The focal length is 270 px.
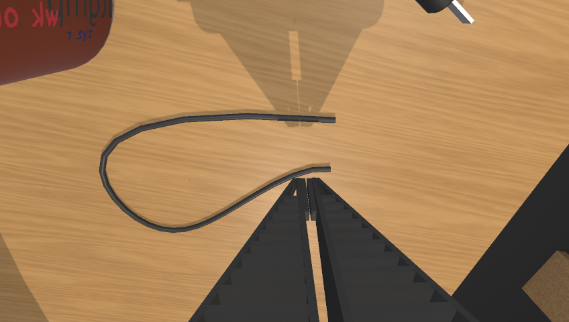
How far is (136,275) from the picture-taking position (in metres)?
0.204

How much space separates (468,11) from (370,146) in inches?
3.07

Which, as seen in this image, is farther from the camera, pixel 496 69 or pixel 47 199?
pixel 47 199

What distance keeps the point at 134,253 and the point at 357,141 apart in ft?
0.574

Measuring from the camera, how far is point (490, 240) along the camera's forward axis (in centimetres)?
19.4

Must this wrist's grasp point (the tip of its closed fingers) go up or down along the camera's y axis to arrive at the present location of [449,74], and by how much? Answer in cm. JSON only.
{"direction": "up", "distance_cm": 5.6}

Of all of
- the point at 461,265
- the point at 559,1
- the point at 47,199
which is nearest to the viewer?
the point at 559,1

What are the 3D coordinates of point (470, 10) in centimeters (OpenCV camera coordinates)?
(8.7, -7.1, 12.5)

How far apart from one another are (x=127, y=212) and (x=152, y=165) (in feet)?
0.132

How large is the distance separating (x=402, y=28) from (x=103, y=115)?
161mm

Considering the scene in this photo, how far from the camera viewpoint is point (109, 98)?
14.1cm

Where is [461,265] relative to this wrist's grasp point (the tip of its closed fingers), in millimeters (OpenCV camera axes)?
(126, 70, 71)

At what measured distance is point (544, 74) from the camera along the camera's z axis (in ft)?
0.457

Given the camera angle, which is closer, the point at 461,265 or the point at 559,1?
the point at 559,1

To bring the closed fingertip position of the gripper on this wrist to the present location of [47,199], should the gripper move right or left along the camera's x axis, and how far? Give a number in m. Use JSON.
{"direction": "left", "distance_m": 0.163}

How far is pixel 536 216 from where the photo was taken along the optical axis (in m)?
1.396

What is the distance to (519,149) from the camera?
0.159 metres

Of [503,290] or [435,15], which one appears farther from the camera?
[503,290]

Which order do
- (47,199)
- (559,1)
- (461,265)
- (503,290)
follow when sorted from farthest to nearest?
1. (503,290)
2. (461,265)
3. (47,199)
4. (559,1)

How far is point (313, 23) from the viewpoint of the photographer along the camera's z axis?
0.415 ft

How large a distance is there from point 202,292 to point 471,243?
0.685 ft

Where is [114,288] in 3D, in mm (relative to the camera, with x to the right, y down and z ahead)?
(-135, 101, 211)

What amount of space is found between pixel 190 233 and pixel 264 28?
5.49 inches

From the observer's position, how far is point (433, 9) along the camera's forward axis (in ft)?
0.374

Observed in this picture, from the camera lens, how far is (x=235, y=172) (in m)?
0.164

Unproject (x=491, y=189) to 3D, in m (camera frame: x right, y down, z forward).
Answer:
(0.134, 0.019, 0.173)

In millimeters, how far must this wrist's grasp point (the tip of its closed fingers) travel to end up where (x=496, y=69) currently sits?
114
